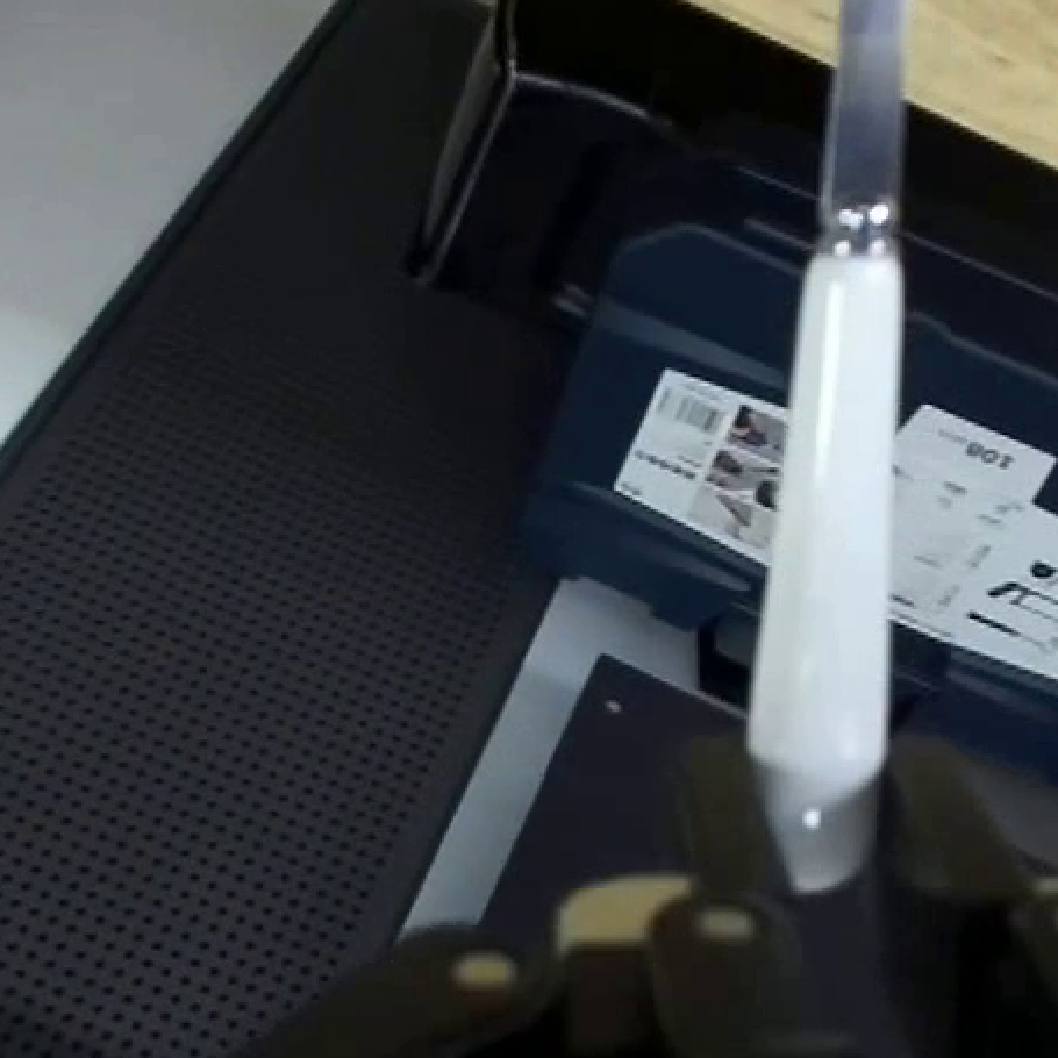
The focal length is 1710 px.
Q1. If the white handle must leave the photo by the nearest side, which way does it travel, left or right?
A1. right

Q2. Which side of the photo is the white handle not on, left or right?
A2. left

